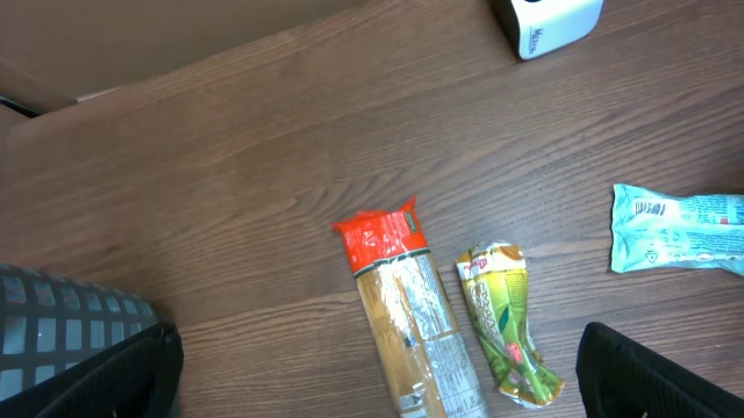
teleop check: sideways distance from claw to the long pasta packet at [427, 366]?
The side-to-side move that centers the gripper on the long pasta packet at [427, 366] is 4.8 cm right.
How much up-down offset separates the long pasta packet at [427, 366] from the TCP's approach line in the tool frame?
The gripper's vertical error to the long pasta packet at [427, 366], expressed in its own frame, is 20.0 cm down.
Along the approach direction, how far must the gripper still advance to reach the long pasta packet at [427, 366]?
The long pasta packet at [427, 366] lies ahead of the gripper tips, along the gripper axis, by 16.9 cm.
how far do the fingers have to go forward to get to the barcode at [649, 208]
The barcode at [649, 208] lies ahead of the gripper tips, along the gripper axis, by 25.7 cm.
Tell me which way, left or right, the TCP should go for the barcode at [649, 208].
In this image, the barcode at [649, 208] sits on the gripper's right.
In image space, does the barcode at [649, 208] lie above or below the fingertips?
In the picture, the barcode at [649, 208] is above the fingertips.
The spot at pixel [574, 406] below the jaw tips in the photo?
Yes.
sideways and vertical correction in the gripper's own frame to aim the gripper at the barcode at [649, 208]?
To line the gripper up with the barcode at [649, 208] in its own frame, it should move 26.8 cm right and 8.6 cm down.
